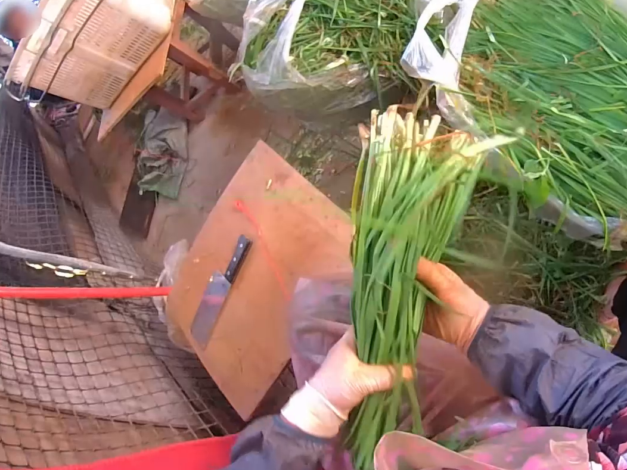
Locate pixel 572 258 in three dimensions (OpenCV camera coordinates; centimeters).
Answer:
(47.7, 4.5, 55.6)

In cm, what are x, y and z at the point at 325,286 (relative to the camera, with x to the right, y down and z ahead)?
(1.5, 6.7, 48.4)

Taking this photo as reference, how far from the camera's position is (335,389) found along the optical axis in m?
0.319

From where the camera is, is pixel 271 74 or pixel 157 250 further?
pixel 157 250

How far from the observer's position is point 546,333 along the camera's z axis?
10.81 inches

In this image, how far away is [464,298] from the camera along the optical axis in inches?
13.17

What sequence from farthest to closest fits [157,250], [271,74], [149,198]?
[149,198] > [157,250] > [271,74]

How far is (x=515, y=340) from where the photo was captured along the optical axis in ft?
0.925

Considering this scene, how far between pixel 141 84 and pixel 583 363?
1.213 metres

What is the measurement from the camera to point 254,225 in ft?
2.350

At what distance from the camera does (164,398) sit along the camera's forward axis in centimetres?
71.0

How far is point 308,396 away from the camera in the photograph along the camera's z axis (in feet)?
1.061

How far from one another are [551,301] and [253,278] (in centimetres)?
57.0

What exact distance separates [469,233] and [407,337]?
43.9 cm

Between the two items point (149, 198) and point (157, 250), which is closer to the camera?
point (157, 250)

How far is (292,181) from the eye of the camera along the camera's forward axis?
2.277 ft

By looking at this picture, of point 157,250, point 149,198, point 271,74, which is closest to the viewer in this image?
point 271,74

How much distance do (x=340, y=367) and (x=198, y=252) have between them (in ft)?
1.848

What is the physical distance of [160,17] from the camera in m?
0.857

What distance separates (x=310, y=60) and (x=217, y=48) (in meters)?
0.732

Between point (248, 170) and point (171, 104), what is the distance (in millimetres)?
783

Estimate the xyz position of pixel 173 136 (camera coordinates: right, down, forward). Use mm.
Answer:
(-570, -374, 1335)
